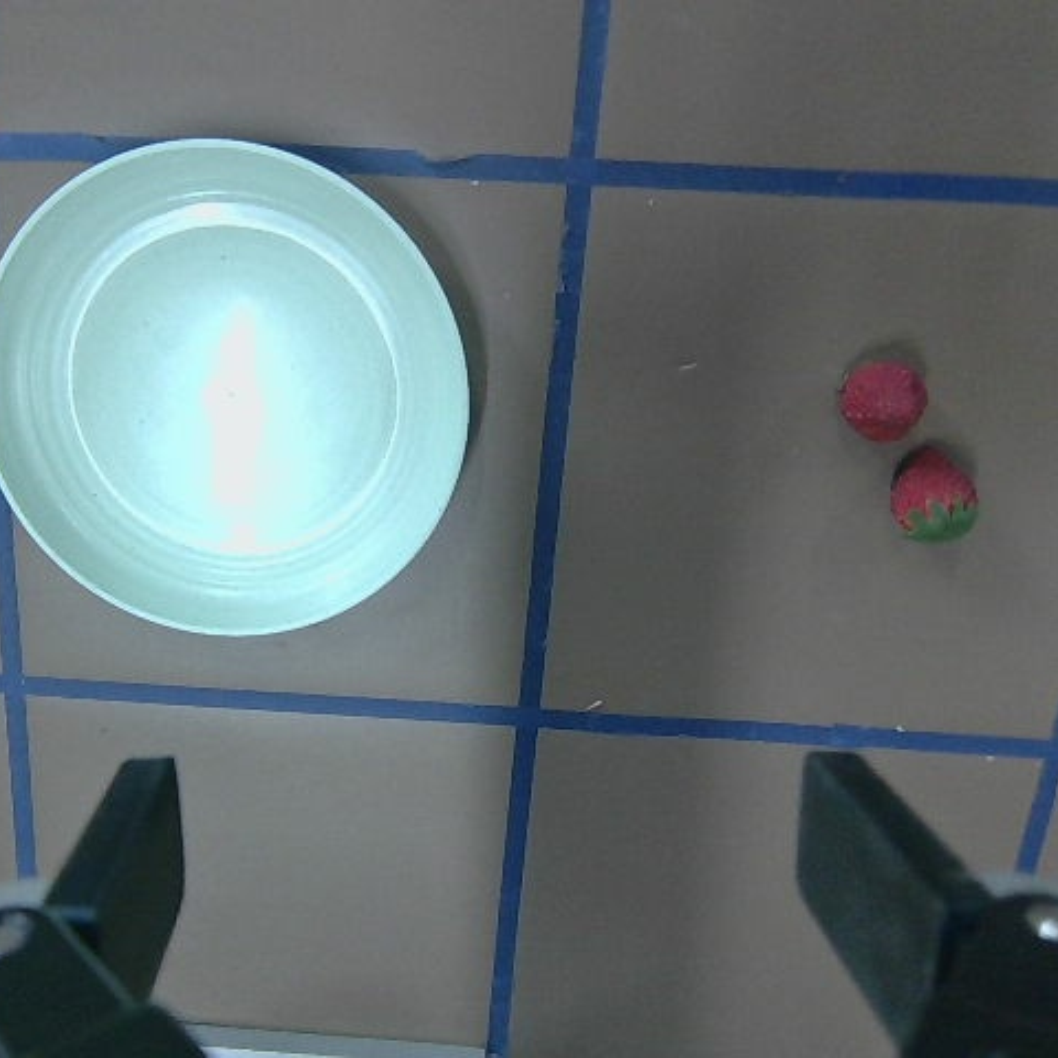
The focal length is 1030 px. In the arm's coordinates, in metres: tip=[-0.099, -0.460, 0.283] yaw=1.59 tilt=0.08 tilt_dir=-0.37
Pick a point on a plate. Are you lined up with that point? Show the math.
Plate: at (223, 395)
Spot straight below the gripper: (477, 427)
Gap right in the image ≈ -0.107 m
Gap up in the image ≈ 0.016 m
Image right, in the arm's axes = (cos(yaw), sin(yaw)) = (cos(1.59), sin(1.59)) = (-0.019, 1.000)
Image up, in the arm's axes = (-sin(yaw), cos(yaw)) = (-1.000, -0.019)
Move = gap right * image right + gap up * image up = -0.107 * (-0.019, 1.000) + 0.016 * (-1.000, -0.019) = (-0.014, -0.107) m
Goal = tip + move = (-0.099, -0.460) + (-0.014, -0.107) = (-0.113, -0.567) m
Length of the move = sqrt((-0.014)^2 + (-0.107)^2) = 0.108 m
Lined up (within 0.02 m)? 0.108 >= 0.02, so no
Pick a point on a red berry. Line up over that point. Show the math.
Red berry: at (884, 397)
Spot straight below the gripper: (477, 427)
Gap right in the image ≈ 0.156 m
Gap up in the image ≈ 0.014 m
Image right, in the arm's axes = (cos(yaw), sin(yaw)) = (cos(1.59), sin(1.59)) = (-0.019, 1.000)
Image up, in the arm's axes = (-sin(yaw), cos(yaw)) = (-1.000, -0.019)
Move = gap right * image right + gap up * image up = 0.156 * (-0.019, 1.000) + 0.014 * (-1.000, -0.019) = (-0.017, 0.156) m
Goal = tip + move = (-0.099, -0.460) + (-0.017, 0.156) = (-0.116, -0.304) m
Length of the move = sqrt((-0.017)^2 + 0.156^2) = 0.157 m
Lined up before moving (within 0.02 m)? 0.157 >= 0.02, so no
